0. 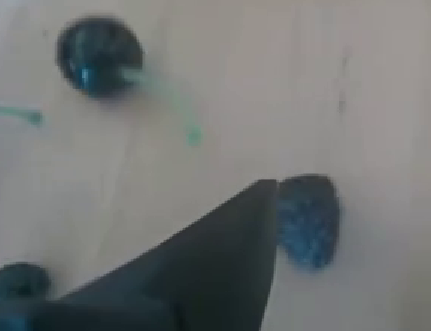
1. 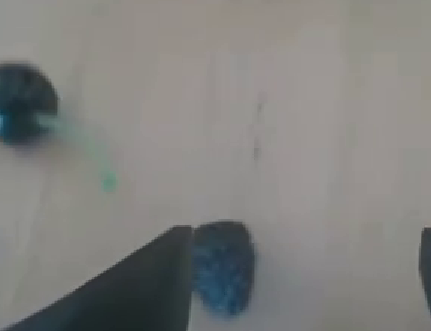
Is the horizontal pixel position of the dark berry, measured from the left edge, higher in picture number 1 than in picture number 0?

no

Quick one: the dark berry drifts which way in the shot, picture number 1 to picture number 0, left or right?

right

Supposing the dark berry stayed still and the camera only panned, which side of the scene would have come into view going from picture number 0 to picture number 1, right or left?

right

